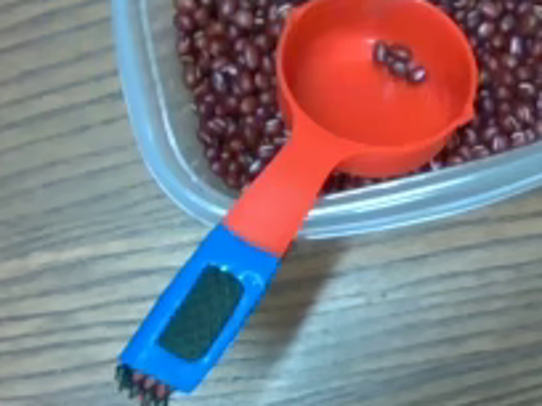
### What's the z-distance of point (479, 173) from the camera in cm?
about 24.7 centimetres

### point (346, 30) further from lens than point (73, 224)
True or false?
false

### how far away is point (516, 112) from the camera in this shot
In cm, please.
about 28.7 centimetres

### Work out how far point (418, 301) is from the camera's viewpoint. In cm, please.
about 31.8 centimetres

